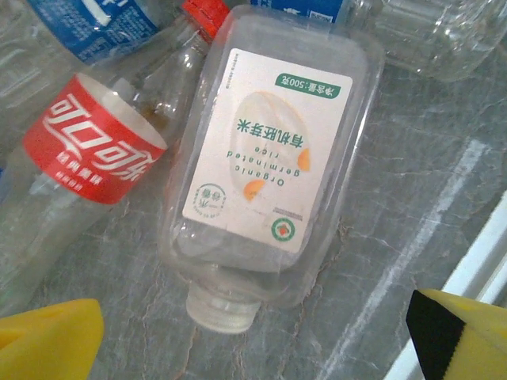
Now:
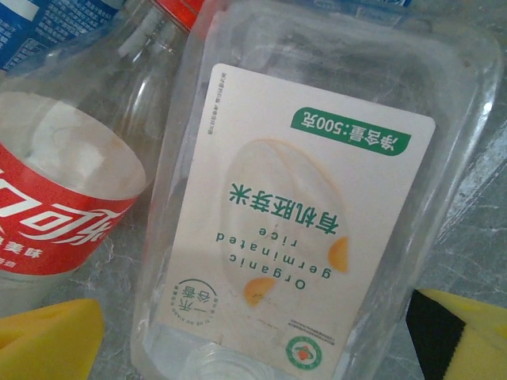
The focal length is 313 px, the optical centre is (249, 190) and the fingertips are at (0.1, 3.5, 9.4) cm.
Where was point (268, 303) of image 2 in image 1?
[260, 197]
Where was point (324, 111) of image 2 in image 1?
[294, 75]
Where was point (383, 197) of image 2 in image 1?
[327, 123]
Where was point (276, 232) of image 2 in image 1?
[265, 149]
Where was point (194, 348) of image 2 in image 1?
[208, 234]
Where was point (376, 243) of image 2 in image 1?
[324, 151]
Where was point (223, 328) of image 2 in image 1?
[229, 218]
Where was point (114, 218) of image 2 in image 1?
[149, 164]
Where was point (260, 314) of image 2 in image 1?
[254, 206]
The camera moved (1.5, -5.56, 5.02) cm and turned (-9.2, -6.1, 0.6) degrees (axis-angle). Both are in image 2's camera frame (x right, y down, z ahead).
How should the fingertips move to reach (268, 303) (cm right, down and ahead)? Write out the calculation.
Match in image 1: (260, 197)
Lens distortion: small
Without the rotation = (260, 197) rotated by (9.2, 6.1, -0.6) degrees = (294, 146)
Parallax in y = 146 − 303 = -157 px
Pixels from centre = 146 − 190 = -44 px
Depth = (focal length × move down − pixels from centre × move ahead) / parallax = (313 × (-5.56) − (-44) × 5.02) / (-157) = (-1740.28 − (-220.88)) / (-157) = -1519.4 / (-157) = 9.7 cm
Right of the camera = (x − centre x) × depth / focal length = (268 − 249) × 9.7 / 313 = 0.6 cm
Down from the camera = (y − centre y) × depth / focal length = (303 − 190) × 9.7 / 313 = 3.5 cm
Offset = (right, down, depth) − fingertips = (0.6, 3.5, 9.7) − (0.1, 3.5, 9.4) = (0.5, 0.0, 0.3) cm
Between the fingers? yes
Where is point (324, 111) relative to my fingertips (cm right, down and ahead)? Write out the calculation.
Match in image 1: (294, 75)
Lens distortion: small
Without the rotation = (294, 75) rotated by (9.2, 6.1, -0.6) degrees = (332, 10)
Parallax in y = 10 − 111 = -101 px
Pixels from centre = 10 − 190 = -180 px
Depth = (focal length × move down − pixels from centre × move ahead) / parallax = (313 × (-5.56) − (-180) × 5.02) / (-101) = (-1740.28 − (-903.6)) / (-101) = -836.68 / (-101) = 8.3 cm
Right of the camera = (x − centre x) × depth / focal length = (324 − 249) × 8.3 / 313 = 2.0 cm
Down from the camera = (y − centre y) × depth / focal length = (111 − 190) × 8.3 / 313 = -2.1 cm
Offset = (right, down, depth) − fingertips = (2.0, -2.1, 8.3) − (0.1, 3.5, 9.4) = (1.9, -5.6, -1.1) cm
Between the fingers? no
